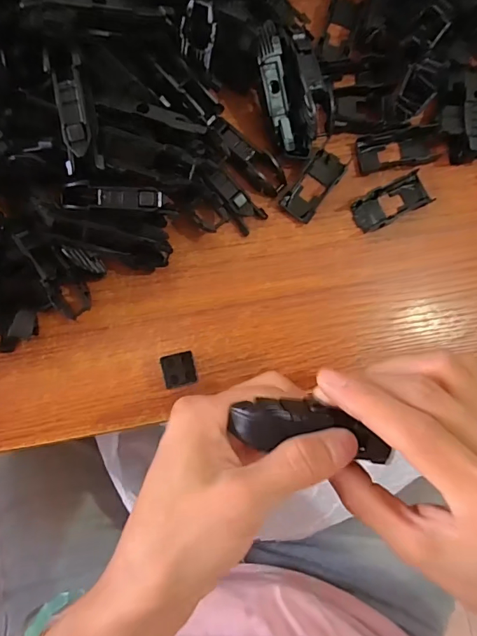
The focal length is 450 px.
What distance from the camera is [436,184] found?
12.04 inches

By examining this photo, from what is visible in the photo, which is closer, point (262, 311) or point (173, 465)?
point (173, 465)

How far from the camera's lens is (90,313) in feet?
0.911

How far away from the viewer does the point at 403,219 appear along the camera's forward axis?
0.302m

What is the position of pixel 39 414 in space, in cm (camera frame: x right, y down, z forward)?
(-11.9, 5.8, 26.9)

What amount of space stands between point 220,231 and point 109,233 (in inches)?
2.84

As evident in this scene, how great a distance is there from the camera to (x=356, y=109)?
0.291 m

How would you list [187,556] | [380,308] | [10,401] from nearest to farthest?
[187,556]
[10,401]
[380,308]

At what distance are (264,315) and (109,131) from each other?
14.0 centimetres

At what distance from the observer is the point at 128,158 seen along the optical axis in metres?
0.252

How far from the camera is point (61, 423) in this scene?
271 mm

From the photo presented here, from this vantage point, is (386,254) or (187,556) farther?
(386,254)

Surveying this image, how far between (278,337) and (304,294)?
3.3cm

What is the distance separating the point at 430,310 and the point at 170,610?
0.758 feet

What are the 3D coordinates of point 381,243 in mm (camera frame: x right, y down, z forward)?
(96, -50, 299)

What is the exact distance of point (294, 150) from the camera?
0.929 ft

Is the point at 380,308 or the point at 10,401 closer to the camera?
the point at 10,401

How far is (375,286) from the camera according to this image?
0.973 feet

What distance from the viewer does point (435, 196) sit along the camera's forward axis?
305mm

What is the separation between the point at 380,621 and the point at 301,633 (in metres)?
0.092

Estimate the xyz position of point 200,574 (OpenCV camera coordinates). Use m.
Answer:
(-0.014, 0.096, 0.168)

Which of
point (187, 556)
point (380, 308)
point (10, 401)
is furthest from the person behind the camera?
point (380, 308)
